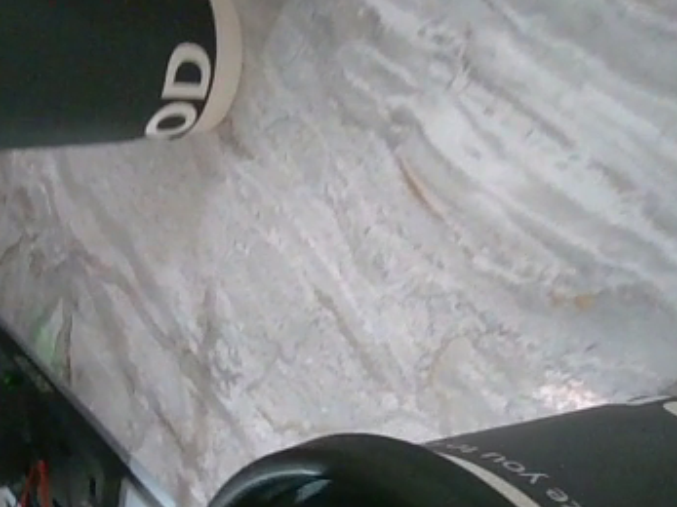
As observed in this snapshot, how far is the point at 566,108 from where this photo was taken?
0.620ft

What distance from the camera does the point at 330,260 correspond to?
0.857 ft

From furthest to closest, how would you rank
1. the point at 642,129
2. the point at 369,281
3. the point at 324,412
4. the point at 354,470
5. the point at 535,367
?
1. the point at 324,412
2. the point at 369,281
3. the point at 535,367
4. the point at 642,129
5. the point at 354,470

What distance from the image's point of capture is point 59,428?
42.1 centimetres

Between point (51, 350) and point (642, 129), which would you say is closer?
point (642, 129)

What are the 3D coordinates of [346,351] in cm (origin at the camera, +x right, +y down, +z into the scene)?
(0.3, 3.3, 25.8)

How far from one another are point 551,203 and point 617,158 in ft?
0.07

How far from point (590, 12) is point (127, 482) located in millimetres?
317

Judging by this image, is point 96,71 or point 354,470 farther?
point 96,71

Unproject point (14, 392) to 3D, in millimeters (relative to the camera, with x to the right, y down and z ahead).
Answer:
(-181, 79, 448)

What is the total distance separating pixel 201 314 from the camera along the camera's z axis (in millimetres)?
325

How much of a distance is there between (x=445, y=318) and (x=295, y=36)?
11.3 centimetres

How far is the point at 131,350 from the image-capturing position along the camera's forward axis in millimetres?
374

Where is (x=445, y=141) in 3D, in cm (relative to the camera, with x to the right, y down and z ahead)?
(3.1, -3.2, 22.0)

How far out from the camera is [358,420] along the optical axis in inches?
10.08

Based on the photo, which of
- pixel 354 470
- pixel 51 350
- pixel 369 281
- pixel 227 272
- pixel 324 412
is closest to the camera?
pixel 354 470

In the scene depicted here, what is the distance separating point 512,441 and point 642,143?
0.306ft

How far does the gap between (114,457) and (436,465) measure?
0.34m

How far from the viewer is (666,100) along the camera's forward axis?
0.555 feet

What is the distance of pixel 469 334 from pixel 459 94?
68mm

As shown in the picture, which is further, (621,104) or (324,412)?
(324,412)

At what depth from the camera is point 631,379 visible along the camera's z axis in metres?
0.18

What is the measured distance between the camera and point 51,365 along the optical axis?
448 mm
